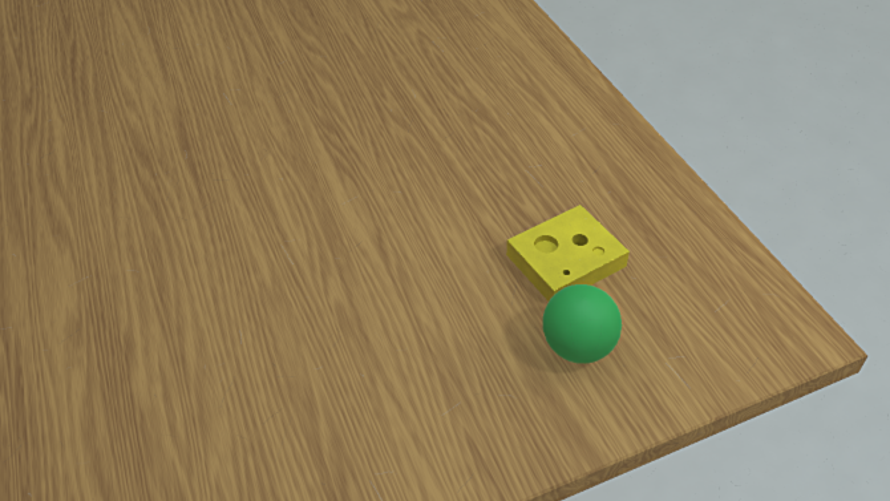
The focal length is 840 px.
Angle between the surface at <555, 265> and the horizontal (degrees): 1
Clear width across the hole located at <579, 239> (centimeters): 1.6
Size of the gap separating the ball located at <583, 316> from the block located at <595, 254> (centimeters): 1.8
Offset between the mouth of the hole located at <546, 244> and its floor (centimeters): 0.8
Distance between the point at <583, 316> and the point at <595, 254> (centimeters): 12.1
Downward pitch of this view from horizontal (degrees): 48
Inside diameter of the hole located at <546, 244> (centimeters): 2.3
